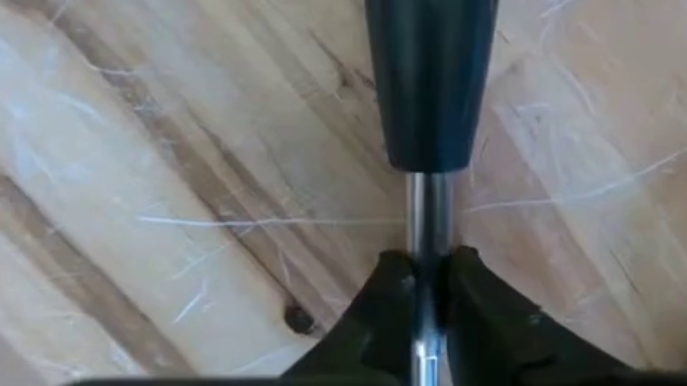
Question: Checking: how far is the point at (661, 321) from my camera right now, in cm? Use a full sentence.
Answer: From the viewpoint of this photo, the point at (661, 321) is 11 centimetres away.

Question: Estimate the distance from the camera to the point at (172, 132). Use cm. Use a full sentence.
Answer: The camera is separated from the point at (172, 132) by 10 centimetres.

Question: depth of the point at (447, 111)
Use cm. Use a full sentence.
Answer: The distance from the camera to the point at (447, 111) comes out to 9 centimetres.

